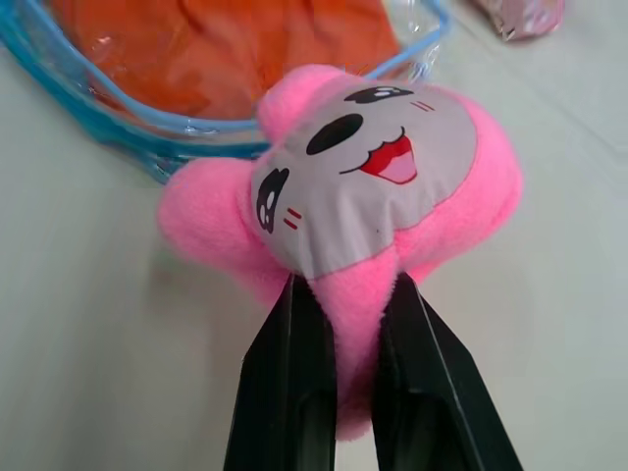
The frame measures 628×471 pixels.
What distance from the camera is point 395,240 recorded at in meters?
0.069

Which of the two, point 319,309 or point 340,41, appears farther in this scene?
point 340,41

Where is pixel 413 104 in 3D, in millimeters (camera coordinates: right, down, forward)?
(23, -28, 84)

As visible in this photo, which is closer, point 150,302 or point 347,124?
point 347,124

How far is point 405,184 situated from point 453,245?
0.020m

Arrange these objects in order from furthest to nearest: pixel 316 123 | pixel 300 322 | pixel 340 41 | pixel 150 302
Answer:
pixel 340 41
pixel 150 302
pixel 316 123
pixel 300 322

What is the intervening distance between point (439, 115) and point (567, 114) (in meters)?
0.279

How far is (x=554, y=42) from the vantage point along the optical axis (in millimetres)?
338

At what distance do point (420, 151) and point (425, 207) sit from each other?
1.1 centimetres

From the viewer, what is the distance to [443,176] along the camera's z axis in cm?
7.3

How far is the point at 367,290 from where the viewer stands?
0.064 meters

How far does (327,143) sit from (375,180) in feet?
0.050

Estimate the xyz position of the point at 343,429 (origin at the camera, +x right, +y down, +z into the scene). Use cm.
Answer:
(0.6, 3.5, 6.9)

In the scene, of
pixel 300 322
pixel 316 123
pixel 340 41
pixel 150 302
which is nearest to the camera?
pixel 300 322

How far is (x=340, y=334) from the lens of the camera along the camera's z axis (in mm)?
64

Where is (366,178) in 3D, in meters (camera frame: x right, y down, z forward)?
(0.010, -0.010, 0.070)

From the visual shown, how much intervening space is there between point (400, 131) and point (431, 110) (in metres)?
0.012

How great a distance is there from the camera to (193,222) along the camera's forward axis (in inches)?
3.83

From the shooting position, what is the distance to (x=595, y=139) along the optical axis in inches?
11.09

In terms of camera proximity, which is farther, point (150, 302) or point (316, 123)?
point (150, 302)

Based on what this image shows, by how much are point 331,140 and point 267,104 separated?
4.6 centimetres

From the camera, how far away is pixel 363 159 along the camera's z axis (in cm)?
7.3

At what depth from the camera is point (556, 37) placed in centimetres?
34.2
